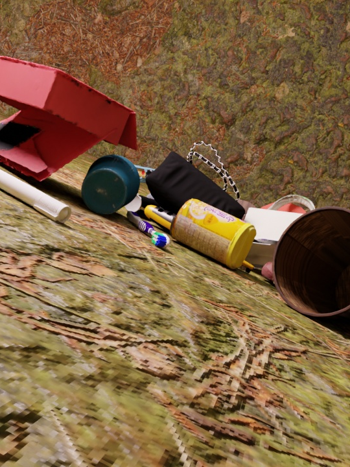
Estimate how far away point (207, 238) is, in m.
0.87
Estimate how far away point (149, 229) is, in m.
0.77
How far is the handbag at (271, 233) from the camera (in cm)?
95.7
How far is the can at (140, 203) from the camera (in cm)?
98.6
